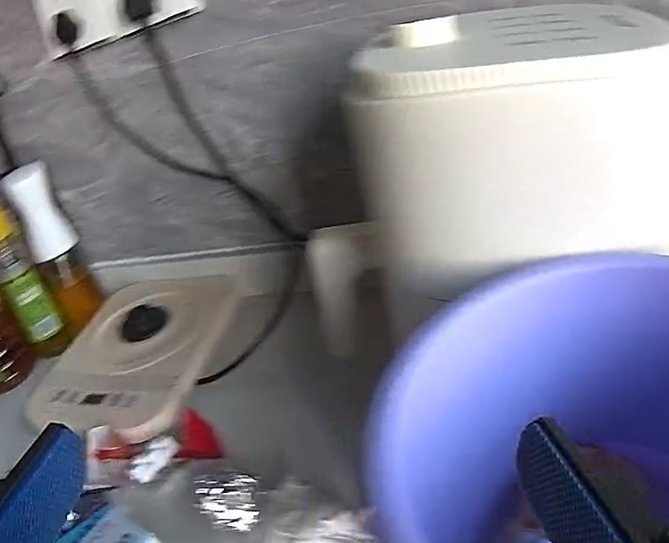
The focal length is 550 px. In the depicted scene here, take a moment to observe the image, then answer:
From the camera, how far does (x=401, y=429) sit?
7.38 inches

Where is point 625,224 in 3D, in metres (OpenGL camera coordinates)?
(0.140, 0.022, -0.237)

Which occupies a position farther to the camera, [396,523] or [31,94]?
[31,94]

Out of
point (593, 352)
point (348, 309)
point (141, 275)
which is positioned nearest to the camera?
point (593, 352)

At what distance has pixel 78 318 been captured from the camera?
587mm

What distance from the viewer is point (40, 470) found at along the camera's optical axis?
0.087m

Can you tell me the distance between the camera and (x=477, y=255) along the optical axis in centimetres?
26.3

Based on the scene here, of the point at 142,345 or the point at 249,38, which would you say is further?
the point at 142,345

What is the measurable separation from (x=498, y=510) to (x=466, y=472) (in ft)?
0.210

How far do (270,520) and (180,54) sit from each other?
406 mm

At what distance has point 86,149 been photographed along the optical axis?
54.9 cm

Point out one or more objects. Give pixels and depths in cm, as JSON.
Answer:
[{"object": "purple bucket", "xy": [638, 334], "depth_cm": 23.9}, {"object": "cream air fryer", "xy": [532, 134], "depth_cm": 22.5}]

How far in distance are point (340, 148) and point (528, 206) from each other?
28.3cm

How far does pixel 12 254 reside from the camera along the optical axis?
0.525 metres

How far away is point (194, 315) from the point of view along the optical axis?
53.4 centimetres

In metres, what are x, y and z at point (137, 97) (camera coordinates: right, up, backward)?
(-0.195, 0.174, -0.505)

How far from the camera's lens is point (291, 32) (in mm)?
445

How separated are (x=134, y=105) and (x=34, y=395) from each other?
0.308 meters
